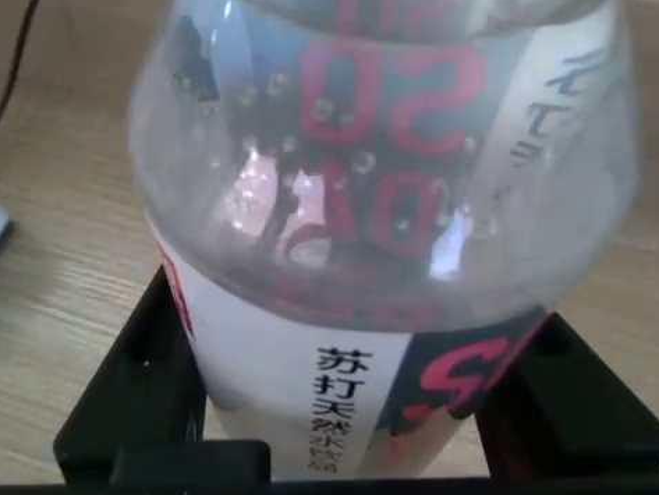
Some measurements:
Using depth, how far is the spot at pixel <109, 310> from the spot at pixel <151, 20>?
9.2 inches

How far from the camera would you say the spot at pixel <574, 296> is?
10.1 inches

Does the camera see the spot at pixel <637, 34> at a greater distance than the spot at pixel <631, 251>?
Yes

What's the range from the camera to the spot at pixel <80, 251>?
9.7 inches

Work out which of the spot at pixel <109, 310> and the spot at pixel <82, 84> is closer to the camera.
The spot at pixel <109, 310>

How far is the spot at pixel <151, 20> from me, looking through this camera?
13.1 inches

